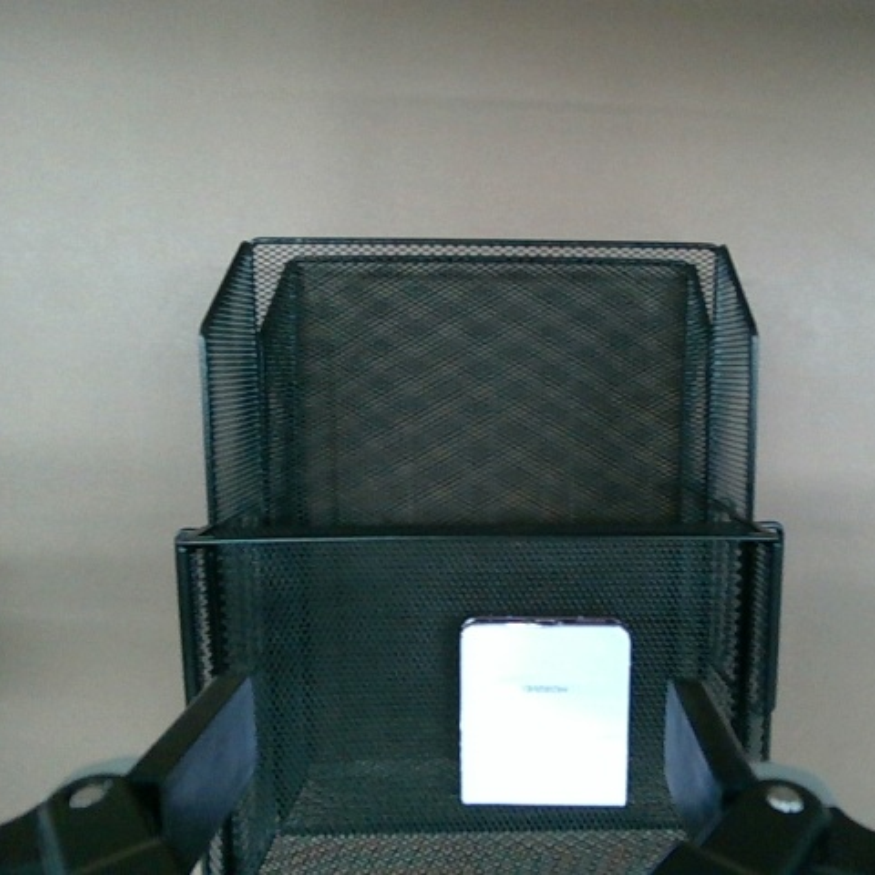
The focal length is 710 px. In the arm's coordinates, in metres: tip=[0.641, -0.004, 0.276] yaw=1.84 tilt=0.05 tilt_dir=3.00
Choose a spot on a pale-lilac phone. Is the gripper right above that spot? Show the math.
Pale-lilac phone: at (545, 711)
Where the gripper would land: (483, 504)
Gap right in the image ≈ 0.028 m
Gap up in the image ≈ -0.070 m
Image right, in the arm's axes = (cos(yaw), sin(yaw)) = (cos(1.84), sin(1.84)) = (-0.266, 0.964)
Image up, in the arm's axes = (-sin(yaw), cos(yaw)) = (-0.964, -0.266)
Move = gap right · image right + gap up · image up = 0.028 · (-0.266, 0.964) + (-0.070) · (-0.964, -0.266) = (0.060, 0.046) m
Goal = tip + move = (0.641, -0.004) + (0.060, 0.046) = (0.701, 0.042) m
Distance to move = √(0.060² + 0.046²) = 0.076 m
Lined up (within 0.02 m)? 0.076 ≥ 0.02, so no
